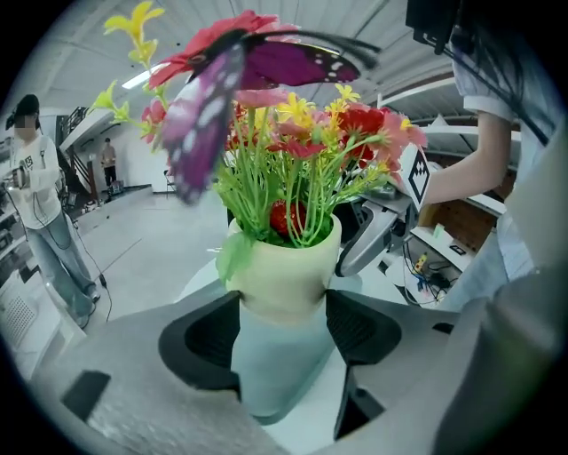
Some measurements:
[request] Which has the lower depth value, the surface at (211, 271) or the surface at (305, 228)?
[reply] The surface at (305, 228).
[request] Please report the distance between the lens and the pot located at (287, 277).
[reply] Approximately 7.3 cm.
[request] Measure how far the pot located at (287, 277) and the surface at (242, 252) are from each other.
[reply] Approximately 2.9 cm.
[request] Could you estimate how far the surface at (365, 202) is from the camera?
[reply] Approximately 16.1 cm.
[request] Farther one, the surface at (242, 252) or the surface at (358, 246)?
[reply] The surface at (358, 246).
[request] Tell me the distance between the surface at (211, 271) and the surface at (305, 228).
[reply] Approximately 28.6 cm.
